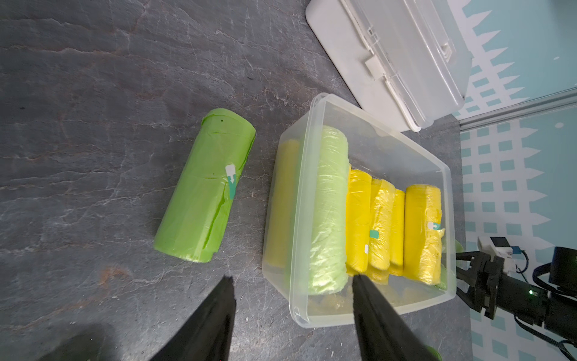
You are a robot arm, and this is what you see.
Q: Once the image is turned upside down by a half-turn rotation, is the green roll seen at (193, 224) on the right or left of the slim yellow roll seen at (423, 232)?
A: Right
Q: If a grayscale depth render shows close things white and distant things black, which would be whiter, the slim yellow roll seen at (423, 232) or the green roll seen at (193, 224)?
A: The green roll
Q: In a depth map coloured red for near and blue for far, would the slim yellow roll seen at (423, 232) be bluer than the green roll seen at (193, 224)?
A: Yes
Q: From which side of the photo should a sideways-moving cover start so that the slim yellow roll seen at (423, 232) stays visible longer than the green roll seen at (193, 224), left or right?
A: Left
